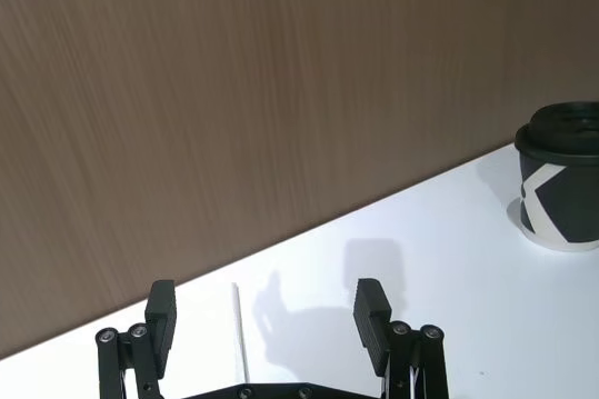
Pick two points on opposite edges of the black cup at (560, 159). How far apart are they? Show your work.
Actual size ≈ 12.4 cm
Edge pixels: (560, 103), (560, 249)
Apparent size = 249 - 103 = 146 px
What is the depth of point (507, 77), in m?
0.53
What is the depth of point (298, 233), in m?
0.48
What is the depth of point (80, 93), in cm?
33.4
